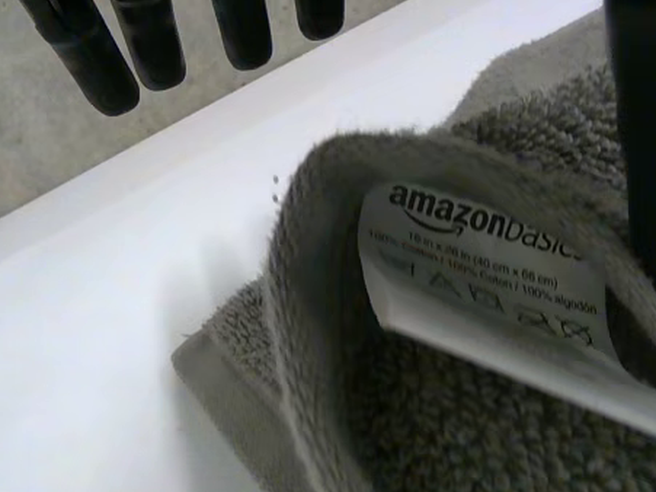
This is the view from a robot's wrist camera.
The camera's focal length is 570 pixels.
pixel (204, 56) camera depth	57 centimeters
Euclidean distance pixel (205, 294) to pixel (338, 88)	23 centimeters
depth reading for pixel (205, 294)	26 centimeters
